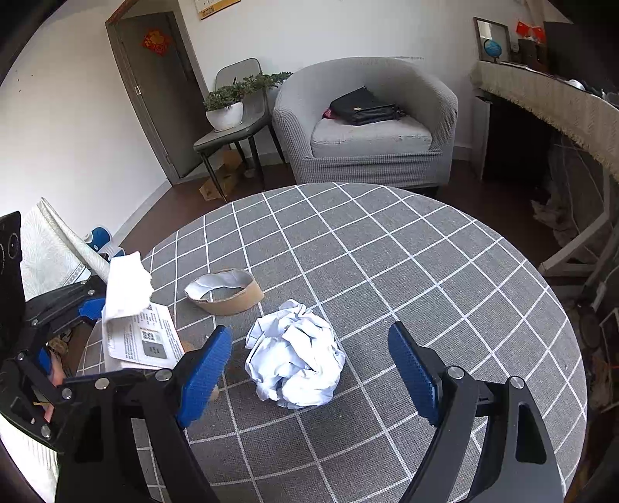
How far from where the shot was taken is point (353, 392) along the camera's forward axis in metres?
0.119

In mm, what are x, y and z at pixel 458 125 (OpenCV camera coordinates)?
(906, -816, 1054)

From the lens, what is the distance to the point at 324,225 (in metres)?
0.222

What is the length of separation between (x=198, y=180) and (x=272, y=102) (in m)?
1.086

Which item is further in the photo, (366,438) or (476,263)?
(476,263)

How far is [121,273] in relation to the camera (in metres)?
0.107

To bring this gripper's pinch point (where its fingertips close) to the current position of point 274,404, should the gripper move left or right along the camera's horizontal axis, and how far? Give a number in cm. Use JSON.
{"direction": "left", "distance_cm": 2.2}

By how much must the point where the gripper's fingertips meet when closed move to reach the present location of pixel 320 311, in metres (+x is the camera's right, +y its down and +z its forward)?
(0.007, -0.002, 0.032)

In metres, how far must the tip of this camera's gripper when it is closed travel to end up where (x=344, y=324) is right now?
0.031

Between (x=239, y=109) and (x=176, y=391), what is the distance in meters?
1.412

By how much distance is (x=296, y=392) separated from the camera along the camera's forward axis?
9.7 cm

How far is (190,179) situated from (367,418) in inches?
93.72

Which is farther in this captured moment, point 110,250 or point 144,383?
point 110,250

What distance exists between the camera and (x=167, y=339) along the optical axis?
0.392 ft

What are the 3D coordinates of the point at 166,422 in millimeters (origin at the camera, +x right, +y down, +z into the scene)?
(-41, 47, 47)

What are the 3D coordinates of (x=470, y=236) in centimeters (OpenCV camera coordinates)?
(14.1, -2.1, 17.3)

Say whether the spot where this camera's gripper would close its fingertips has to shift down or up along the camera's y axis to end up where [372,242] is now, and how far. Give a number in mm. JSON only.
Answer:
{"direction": "up", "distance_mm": 52}

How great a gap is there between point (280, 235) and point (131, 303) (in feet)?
0.511

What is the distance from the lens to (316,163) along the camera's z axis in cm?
87.5

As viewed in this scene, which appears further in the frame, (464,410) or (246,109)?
(246,109)

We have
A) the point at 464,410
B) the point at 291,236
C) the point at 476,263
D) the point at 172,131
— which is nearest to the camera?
the point at 464,410

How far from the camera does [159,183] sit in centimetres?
189.7

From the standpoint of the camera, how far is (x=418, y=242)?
0.601ft

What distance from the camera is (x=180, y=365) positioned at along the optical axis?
77 millimetres

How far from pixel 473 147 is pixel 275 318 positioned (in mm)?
1519

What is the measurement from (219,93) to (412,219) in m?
1.212

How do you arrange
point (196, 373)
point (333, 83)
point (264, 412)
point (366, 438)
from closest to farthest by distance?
point (196, 373) → point (366, 438) → point (264, 412) → point (333, 83)
